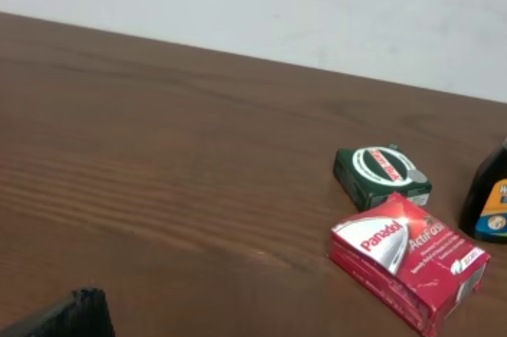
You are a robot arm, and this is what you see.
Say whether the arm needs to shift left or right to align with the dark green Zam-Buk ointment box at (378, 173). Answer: right
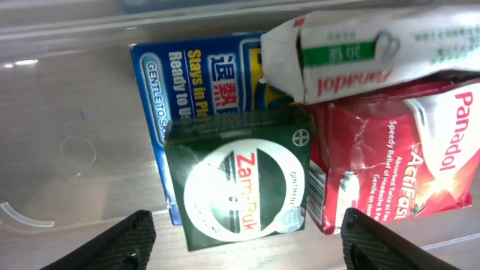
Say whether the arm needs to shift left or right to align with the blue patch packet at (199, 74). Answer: left
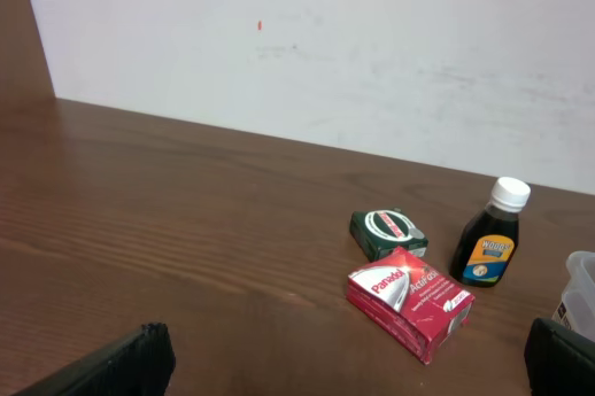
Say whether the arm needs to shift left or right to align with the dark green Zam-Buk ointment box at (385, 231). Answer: right
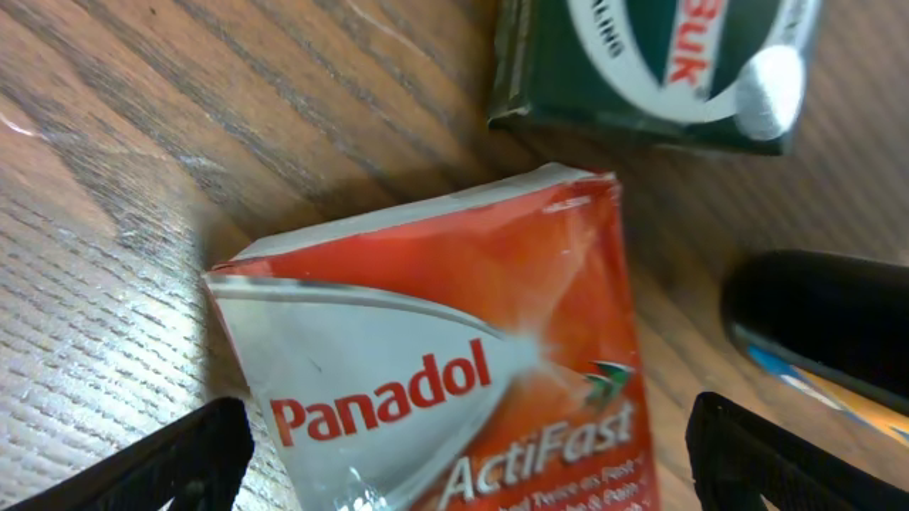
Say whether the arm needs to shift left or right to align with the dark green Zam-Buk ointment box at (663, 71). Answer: right
